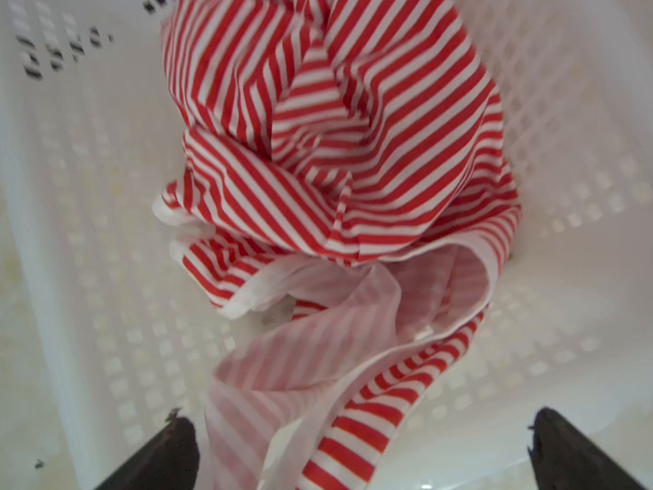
1. To line the gripper up with the white perforated basket at pixel <623, 303> along the image's horizontal axis, should it move left or right?
right
2. Do your fingertips sit left of the striped cloth at pixel <344, 188>? Return a boolean.
False
3. Is the white perforated basket at pixel <623, 303> down or up from the striped cloth at pixel <344, 188>, going by the image?
down
